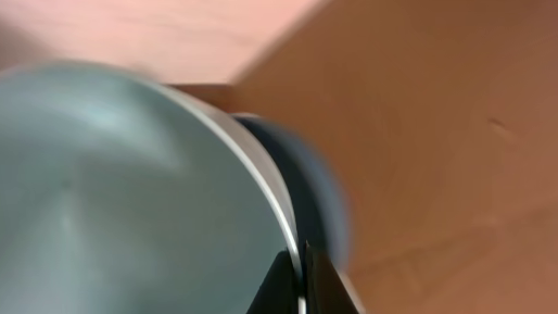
Q: Depth check: which is nearer the camera, the point at 60,198 or the point at 487,23?
A: point at 60,198
Q: depth of the point at 123,51
[mm] Leave out the unit.
A: 415
Q: How far is it from the point at 328,163 over to the point at 487,23 in mm? Leave out the unit.
A: 301
